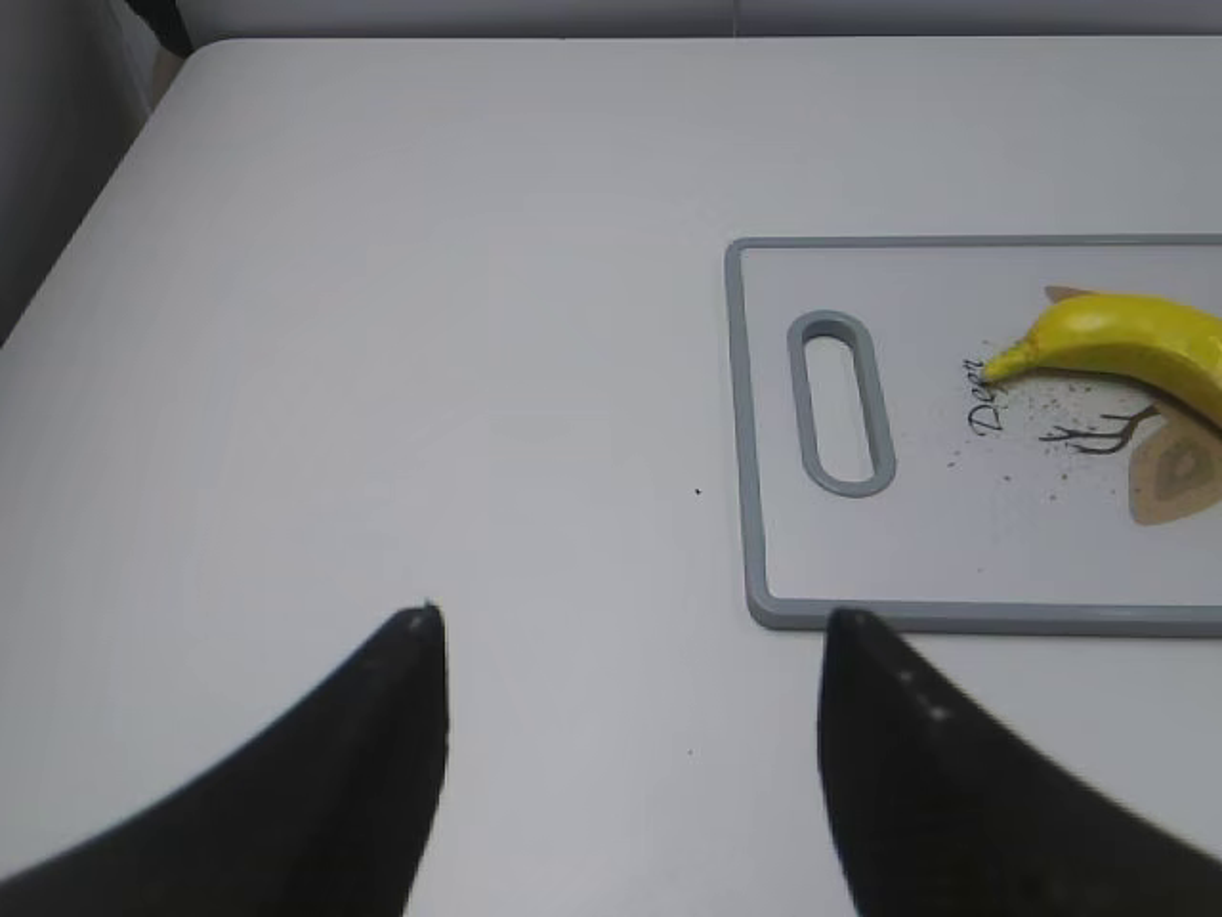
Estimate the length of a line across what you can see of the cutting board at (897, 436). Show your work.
True size ≈ 17.9 cm
Endpoints: (737, 436), (1150, 436)
Size in the image = 1150 - 737 = 413 px
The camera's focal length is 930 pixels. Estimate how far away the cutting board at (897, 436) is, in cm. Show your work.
Distance from the camera = focal length * true size / size in the image = 930 * 17.9 / 413 = 40.3 cm
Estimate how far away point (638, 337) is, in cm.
46.9
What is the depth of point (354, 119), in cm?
59.7
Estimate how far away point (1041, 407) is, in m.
0.426
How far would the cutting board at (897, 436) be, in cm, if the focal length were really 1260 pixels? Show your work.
Distance from the camera = focal length * true size / size in the image = 1260 * 17.9 / 413 = 54.6 cm
